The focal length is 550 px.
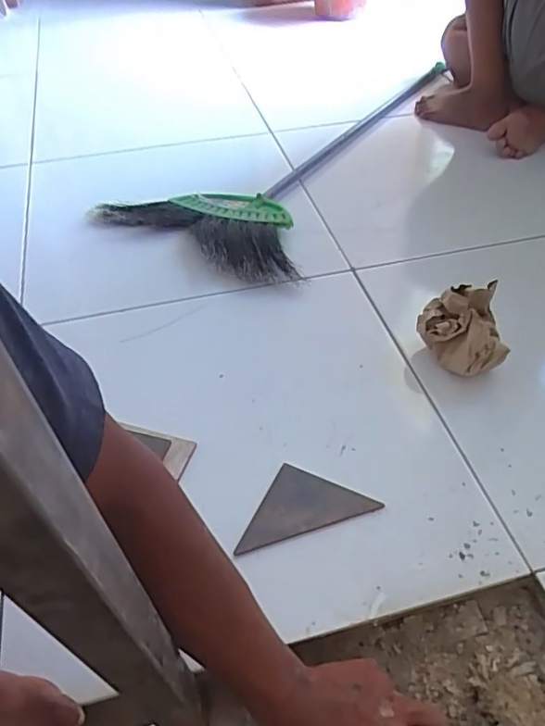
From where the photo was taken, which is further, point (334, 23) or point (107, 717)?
point (334, 23)

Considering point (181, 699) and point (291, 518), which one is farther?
point (291, 518)

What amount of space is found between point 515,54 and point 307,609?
1097 mm

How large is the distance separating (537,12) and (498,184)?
0.327 m

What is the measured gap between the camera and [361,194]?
1.349 m

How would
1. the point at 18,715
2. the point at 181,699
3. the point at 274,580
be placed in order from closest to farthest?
the point at 181,699 → the point at 18,715 → the point at 274,580

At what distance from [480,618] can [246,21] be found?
188.5 centimetres

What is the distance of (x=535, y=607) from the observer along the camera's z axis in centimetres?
55.7

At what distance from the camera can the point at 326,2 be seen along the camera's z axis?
6.064 feet

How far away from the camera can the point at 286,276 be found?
84.8 cm

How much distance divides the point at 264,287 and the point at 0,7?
175.5 cm

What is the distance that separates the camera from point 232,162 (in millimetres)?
1344

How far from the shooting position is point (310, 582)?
531mm

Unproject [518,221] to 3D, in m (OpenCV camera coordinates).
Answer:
(0.583, -0.335, 1.313)

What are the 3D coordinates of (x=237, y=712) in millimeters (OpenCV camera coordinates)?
(-31, 313, 496)

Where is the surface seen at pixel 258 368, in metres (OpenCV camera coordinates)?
(-0.019, 0.007, 0.751)

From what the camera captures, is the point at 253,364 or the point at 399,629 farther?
the point at 253,364

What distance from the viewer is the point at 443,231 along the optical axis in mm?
1407

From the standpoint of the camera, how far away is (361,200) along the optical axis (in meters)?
1.328

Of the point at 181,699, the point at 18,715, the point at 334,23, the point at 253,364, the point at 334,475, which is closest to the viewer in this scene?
the point at 181,699

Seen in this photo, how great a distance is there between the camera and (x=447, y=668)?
525mm

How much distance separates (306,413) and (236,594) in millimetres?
297

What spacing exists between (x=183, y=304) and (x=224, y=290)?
0.066m
